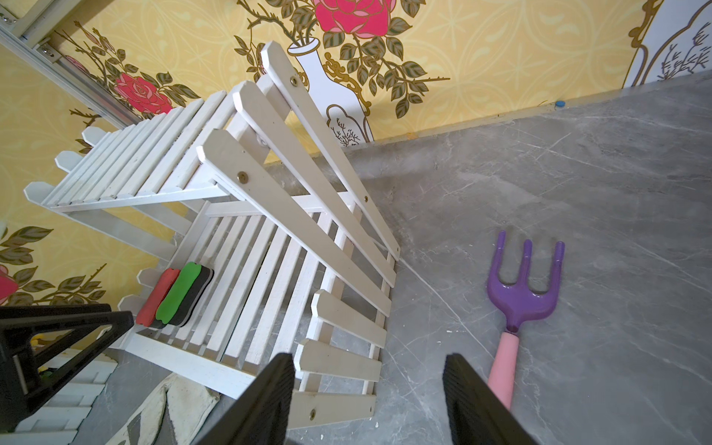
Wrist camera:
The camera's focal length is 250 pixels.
Relative to the end effector, the green eraser at (169,306) falls on the left.
The forward offset of the purple garden fork from the gripper's fingertips along the gripper's axis is 6 inches.
Moving straight along its axis, the tool tip reaches the level of the green eraser at (169,306) after 7 inches.
Measured sideways from the fingers, the position of the purple garden fork is 7 inches right.
